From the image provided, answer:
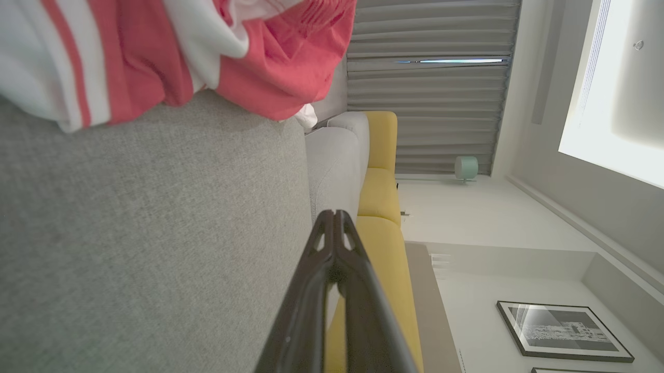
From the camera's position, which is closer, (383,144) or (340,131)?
(340,131)

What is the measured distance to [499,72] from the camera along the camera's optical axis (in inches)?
122.22

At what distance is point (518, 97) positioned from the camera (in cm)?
310.1

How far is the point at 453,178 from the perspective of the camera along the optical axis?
3485mm

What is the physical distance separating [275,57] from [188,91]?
46mm

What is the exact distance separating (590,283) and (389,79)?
2932 millimetres

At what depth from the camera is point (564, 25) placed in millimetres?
2509

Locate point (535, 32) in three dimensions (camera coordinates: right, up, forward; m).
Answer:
(2.363, 1.925, 2.818)

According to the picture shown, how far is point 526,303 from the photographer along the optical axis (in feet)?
5.59

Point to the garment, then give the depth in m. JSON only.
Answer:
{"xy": [171, 51], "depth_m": 0.099}

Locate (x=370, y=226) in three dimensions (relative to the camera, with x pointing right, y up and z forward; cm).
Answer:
(25.3, -18.9, 166.2)

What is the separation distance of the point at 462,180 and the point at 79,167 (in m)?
3.80

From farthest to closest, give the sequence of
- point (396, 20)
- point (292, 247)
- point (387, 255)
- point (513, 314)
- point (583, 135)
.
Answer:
point (396, 20) > point (583, 135) > point (513, 314) > point (387, 255) > point (292, 247)

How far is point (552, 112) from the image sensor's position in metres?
2.70

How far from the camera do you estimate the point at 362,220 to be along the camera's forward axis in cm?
172.9

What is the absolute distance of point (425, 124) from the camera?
136.71 inches

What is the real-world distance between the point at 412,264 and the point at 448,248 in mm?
415

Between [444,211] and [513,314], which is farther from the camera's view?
[444,211]
